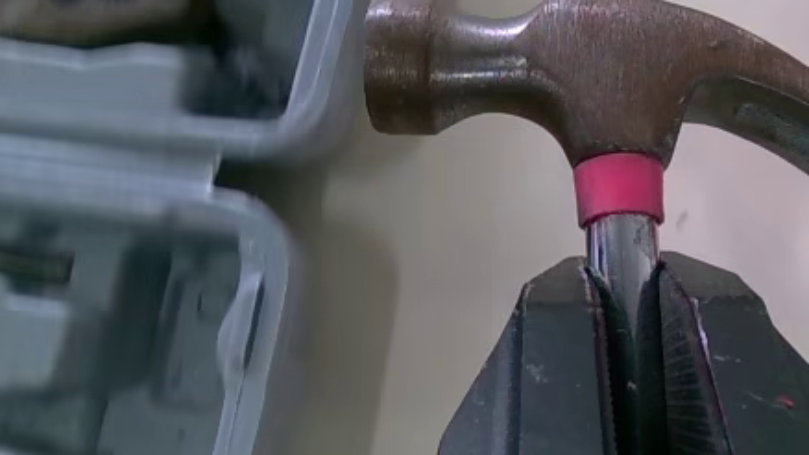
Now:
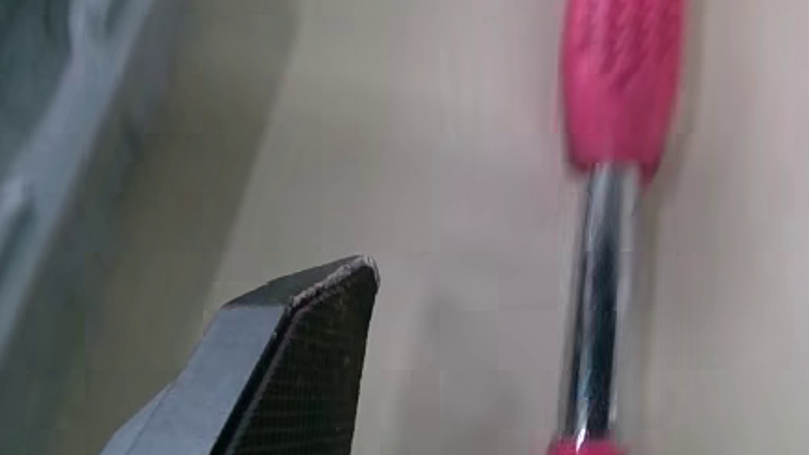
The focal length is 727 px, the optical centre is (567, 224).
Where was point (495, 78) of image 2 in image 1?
hidden
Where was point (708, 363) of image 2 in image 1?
out of view
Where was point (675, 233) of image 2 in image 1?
hidden
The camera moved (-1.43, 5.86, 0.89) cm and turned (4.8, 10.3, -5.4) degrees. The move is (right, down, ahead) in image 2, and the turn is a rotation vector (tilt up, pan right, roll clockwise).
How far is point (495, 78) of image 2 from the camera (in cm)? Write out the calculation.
Same point in image 1: hidden, so can't triangulate
Estimated depth ~ 14.7 cm
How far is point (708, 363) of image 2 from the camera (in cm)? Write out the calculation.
Same point in image 1: out of view, so can't triangulate
Estimated depth ~ 13.2 cm
